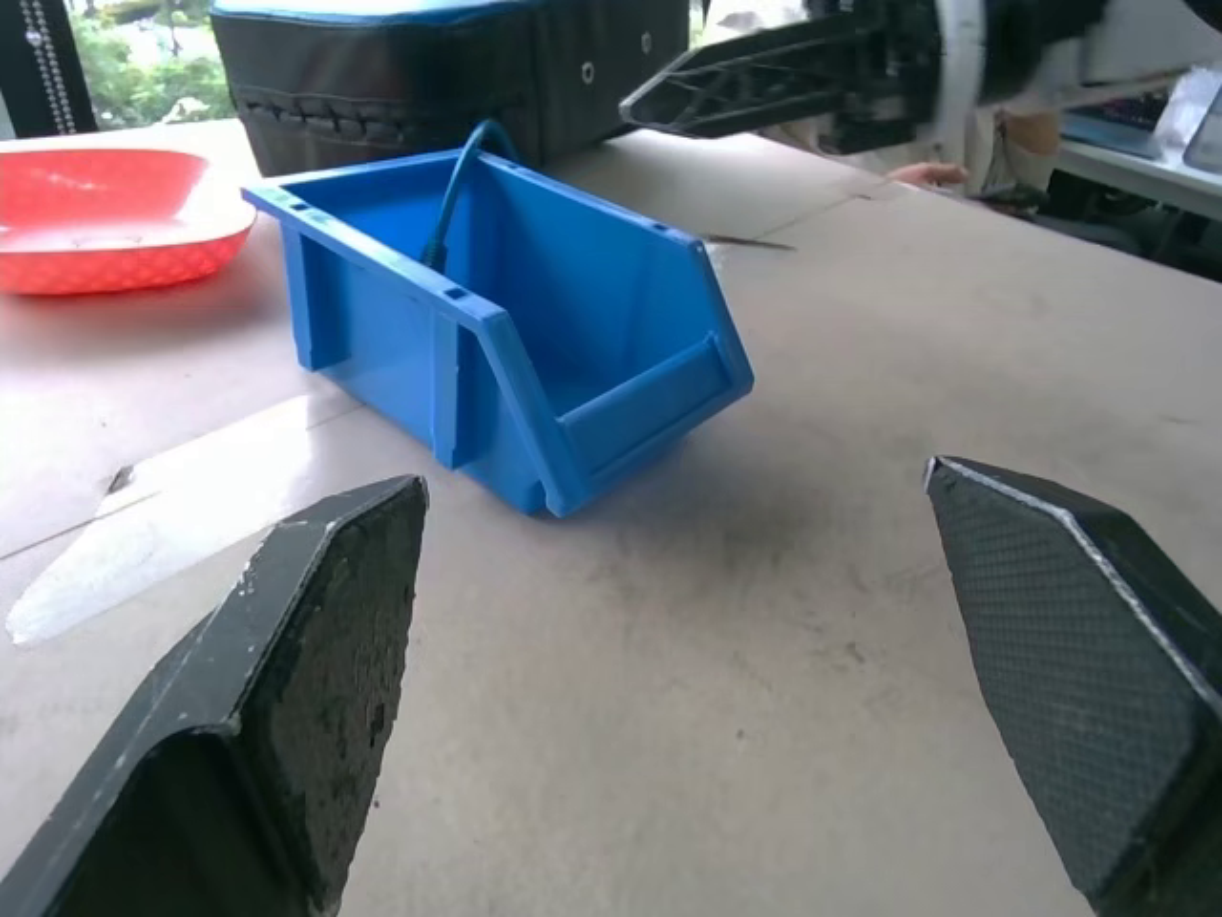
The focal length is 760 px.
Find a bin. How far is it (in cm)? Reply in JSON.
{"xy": [613, 362], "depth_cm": 30.1}
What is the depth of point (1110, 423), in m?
0.349
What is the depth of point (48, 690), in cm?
19.1
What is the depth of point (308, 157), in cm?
40.0
